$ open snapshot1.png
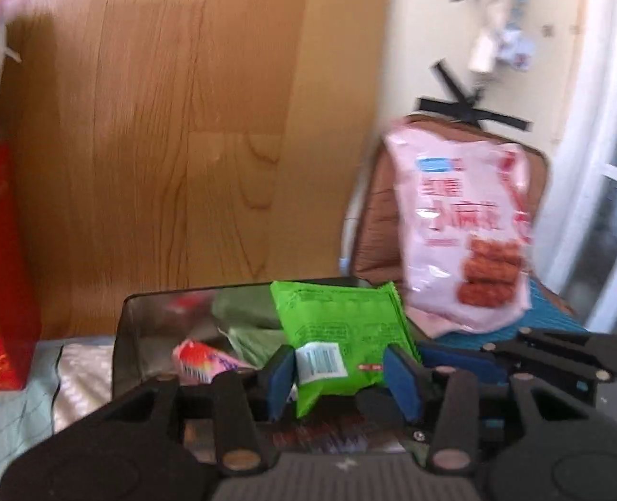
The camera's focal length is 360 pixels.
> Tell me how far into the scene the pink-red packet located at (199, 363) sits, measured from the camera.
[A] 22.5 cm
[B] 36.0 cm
A
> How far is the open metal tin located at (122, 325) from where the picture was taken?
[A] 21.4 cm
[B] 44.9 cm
A
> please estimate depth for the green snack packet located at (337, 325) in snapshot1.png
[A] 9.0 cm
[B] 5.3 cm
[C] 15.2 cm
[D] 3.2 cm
C
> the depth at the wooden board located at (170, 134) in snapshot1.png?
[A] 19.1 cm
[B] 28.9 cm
B
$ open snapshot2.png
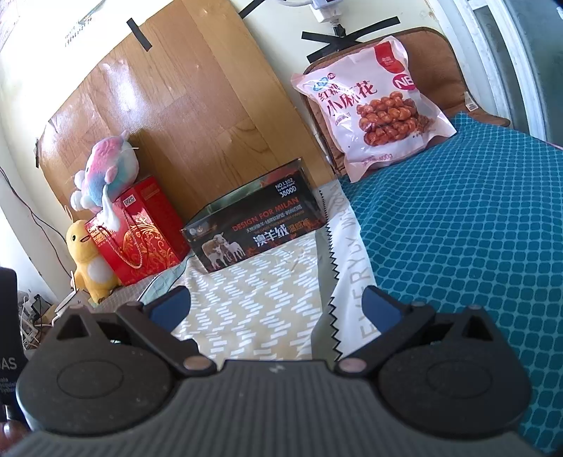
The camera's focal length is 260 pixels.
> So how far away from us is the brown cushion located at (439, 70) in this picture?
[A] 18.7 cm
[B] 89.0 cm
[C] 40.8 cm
C
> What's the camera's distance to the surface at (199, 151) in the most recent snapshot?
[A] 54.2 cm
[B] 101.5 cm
A
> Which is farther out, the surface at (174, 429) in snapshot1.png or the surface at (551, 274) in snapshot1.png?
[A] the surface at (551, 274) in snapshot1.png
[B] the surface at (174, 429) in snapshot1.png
A
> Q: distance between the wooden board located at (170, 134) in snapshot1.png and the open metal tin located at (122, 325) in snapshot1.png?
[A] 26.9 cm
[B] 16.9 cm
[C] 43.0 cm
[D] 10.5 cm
B
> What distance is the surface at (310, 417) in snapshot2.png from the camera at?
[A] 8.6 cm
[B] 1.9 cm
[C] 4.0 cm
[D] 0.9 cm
C
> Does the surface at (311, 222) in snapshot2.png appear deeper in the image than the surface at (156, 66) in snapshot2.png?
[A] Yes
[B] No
B
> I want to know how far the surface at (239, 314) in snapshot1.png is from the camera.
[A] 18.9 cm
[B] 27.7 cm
B
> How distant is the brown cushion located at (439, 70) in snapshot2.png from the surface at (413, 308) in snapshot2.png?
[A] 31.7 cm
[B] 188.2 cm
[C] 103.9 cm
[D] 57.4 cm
D
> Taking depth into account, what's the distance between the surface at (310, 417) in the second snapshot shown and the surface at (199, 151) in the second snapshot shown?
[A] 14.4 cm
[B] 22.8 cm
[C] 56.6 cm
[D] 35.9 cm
C
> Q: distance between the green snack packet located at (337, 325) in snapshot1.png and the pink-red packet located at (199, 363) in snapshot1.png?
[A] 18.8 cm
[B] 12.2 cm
B
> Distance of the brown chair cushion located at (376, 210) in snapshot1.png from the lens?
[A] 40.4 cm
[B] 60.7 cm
A
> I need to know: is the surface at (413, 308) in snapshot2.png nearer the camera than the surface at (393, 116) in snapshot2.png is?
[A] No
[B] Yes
B
